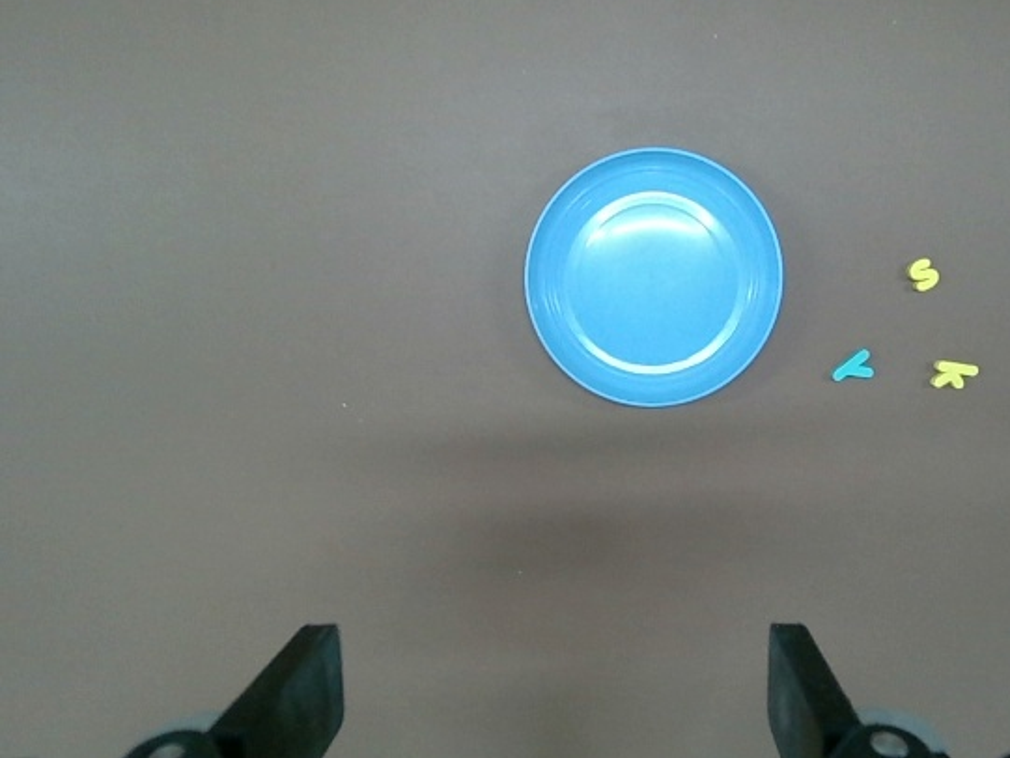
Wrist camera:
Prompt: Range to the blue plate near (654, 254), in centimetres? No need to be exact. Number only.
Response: 57

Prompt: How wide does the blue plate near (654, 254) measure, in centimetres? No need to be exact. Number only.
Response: 20

